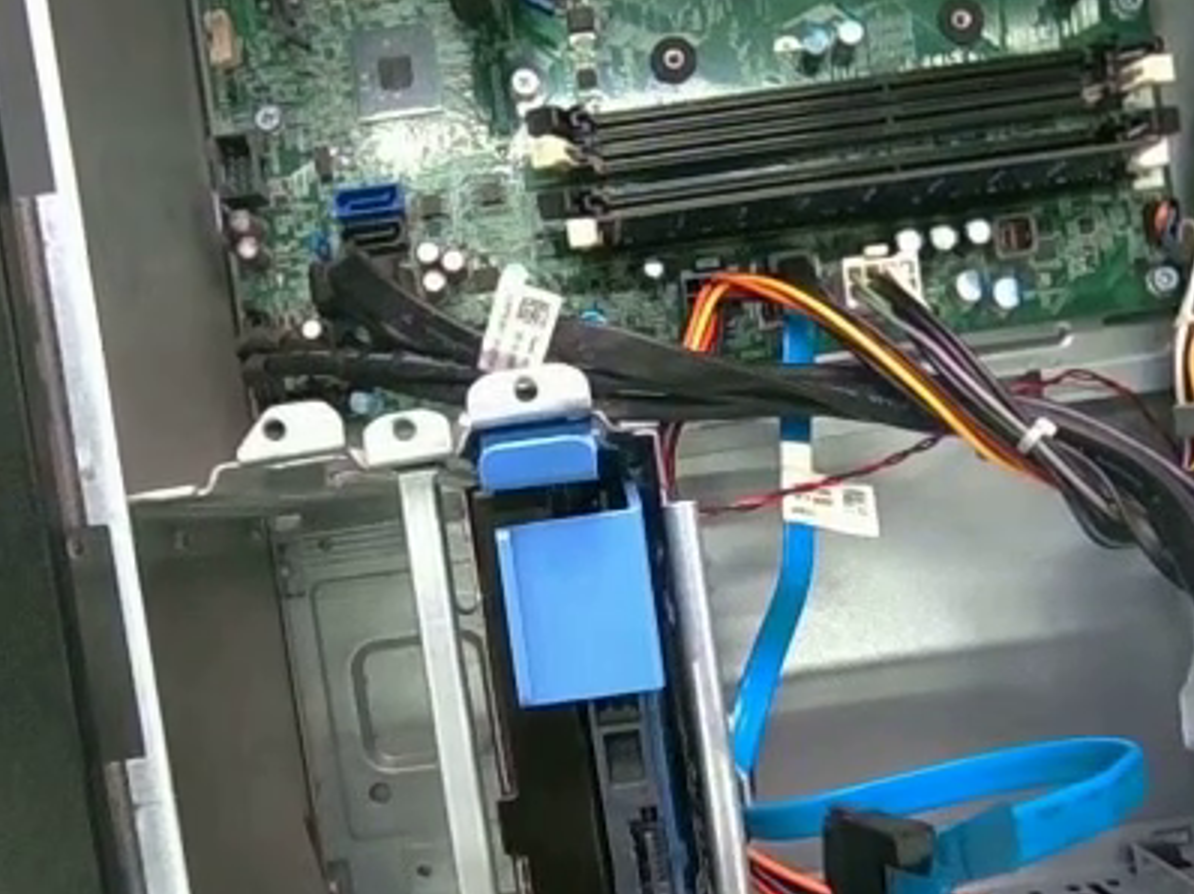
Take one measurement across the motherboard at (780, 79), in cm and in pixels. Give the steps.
Physical span ≈ 24.1 cm
Edges: (208, 79), (1168, 79)
Span in the image = 1168 - 208 = 960 px
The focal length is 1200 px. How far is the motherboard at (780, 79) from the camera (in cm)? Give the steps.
Distance = focal length · physical span / span in the image = 1200 · 24.1 / 960 = 30.1 cm
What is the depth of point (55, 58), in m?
0.159
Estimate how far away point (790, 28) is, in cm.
30.6
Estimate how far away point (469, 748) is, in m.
0.174
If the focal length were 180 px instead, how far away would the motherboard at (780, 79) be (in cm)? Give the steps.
Distance = focal length · physical span / span in the image = 180 · 24.1 / 960 = 4.5 cm
